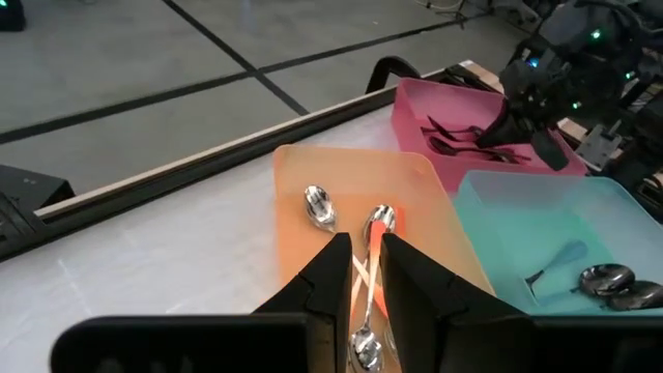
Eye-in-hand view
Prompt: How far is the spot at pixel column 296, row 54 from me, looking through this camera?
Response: 2.34 metres

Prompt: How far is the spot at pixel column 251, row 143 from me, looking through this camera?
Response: 0.42 metres

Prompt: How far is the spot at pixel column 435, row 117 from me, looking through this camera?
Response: 0.58 metres

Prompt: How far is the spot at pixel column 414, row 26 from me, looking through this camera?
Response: 3.20 metres

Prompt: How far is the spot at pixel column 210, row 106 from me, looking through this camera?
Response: 1.76 metres

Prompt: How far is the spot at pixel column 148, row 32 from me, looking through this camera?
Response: 2.11 metres

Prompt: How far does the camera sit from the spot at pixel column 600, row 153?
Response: 0.60 metres

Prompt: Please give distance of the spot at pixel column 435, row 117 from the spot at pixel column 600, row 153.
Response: 0.32 metres

